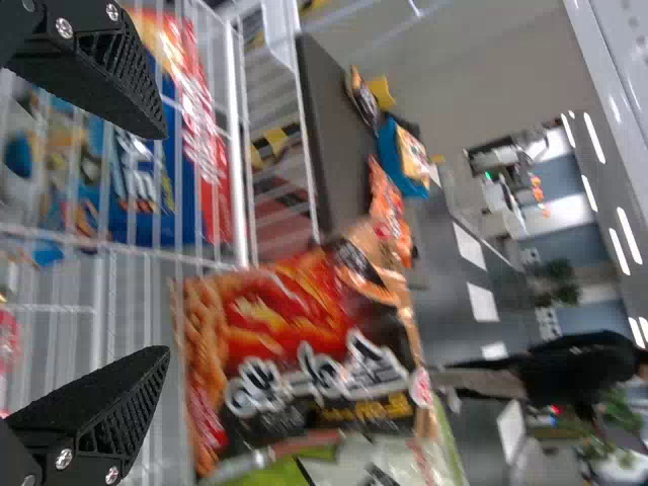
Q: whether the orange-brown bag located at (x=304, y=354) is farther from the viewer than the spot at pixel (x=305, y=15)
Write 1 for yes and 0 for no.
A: 0
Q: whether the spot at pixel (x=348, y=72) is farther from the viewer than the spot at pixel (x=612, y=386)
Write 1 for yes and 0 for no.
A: 0
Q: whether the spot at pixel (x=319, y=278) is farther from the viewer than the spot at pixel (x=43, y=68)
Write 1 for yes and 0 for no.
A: 1
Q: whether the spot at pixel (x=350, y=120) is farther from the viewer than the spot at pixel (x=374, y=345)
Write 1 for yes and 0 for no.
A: 1
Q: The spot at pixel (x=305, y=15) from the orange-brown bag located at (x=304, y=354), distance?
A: 202.4 cm.
